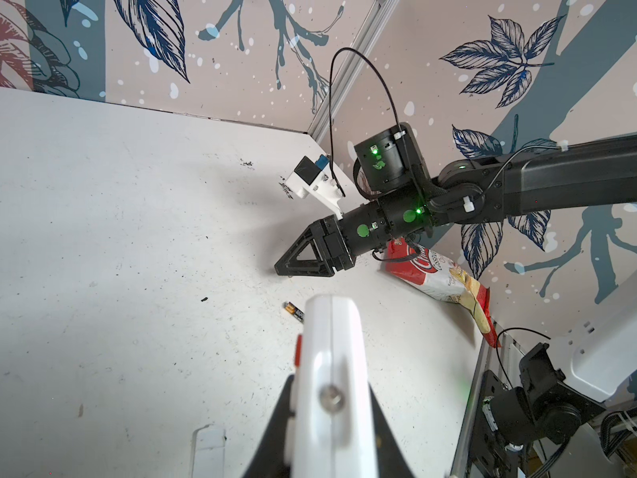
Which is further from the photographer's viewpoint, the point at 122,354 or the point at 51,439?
the point at 122,354

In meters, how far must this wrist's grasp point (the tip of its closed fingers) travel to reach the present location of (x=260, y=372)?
0.228

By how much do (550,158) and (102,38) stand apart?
2.062 ft

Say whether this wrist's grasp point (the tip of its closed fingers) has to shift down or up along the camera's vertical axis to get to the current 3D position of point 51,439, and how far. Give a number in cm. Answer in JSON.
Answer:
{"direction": "down", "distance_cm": 8.1}

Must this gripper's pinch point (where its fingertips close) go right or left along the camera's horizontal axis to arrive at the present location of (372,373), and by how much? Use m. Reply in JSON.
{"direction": "right", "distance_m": 0.073}

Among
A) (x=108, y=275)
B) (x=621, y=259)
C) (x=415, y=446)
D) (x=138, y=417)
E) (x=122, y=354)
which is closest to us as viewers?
(x=138, y=417)

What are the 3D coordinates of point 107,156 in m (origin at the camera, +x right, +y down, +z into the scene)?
(-0.291, -0.106, 0.377)

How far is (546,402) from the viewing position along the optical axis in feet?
1.142

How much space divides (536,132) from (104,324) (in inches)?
30.60

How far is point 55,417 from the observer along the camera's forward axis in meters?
0.201

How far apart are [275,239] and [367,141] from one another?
0.218 meters

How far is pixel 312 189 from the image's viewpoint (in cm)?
35.6

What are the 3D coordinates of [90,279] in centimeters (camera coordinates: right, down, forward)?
(-22.1, 3.7, 26.8)

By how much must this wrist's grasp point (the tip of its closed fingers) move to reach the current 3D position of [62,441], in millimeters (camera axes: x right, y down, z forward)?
(-180, 83, 100)

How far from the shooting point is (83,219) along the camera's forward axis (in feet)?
0.996

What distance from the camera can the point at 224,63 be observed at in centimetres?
57.2

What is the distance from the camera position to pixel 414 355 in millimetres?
444

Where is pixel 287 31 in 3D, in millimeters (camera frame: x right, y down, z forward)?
(-70, -444, 609)

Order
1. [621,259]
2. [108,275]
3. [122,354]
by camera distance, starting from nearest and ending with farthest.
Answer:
[122,354], [108,275], [621,259]

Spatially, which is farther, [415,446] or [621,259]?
[621,259]

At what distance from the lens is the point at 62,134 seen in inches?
14.24

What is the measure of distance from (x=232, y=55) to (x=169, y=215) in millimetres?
394

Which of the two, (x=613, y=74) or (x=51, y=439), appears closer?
(x=51, y=439)

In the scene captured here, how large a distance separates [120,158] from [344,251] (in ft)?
1.111

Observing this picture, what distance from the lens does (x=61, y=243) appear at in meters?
0.276

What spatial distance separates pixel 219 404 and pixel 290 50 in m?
0.693

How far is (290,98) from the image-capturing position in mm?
747
